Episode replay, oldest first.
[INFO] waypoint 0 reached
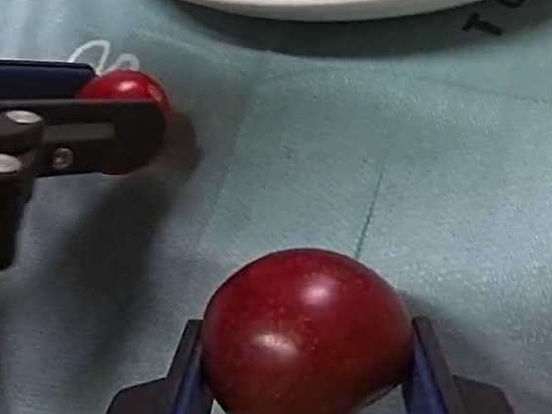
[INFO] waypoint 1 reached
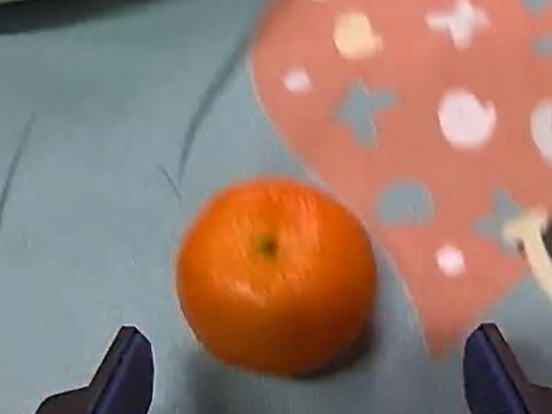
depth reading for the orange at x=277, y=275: 0.117 m
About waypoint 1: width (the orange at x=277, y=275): 0.044 m
